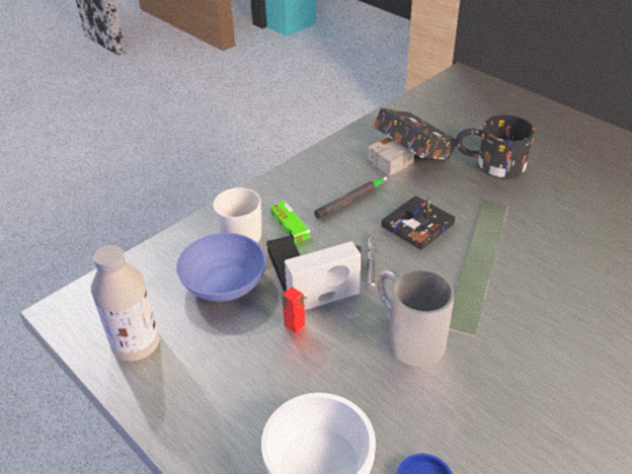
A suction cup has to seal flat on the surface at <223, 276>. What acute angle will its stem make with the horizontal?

~90 degrees

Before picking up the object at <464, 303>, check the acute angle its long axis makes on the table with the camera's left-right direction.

~70 degrees

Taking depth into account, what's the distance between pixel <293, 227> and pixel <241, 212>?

~78 mm

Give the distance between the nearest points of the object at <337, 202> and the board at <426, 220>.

~58 mm

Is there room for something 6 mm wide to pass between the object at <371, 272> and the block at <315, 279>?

yes

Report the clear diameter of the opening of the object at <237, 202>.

~59 mm

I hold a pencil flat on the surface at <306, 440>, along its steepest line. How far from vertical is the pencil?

~90 degrees

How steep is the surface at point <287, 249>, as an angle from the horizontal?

~0 degrees

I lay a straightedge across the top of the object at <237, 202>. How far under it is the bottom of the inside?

~54 mm

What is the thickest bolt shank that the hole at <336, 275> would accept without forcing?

~33 mm

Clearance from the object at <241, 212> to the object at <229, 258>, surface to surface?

~6 mm

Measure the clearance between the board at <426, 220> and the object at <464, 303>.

~29 mm

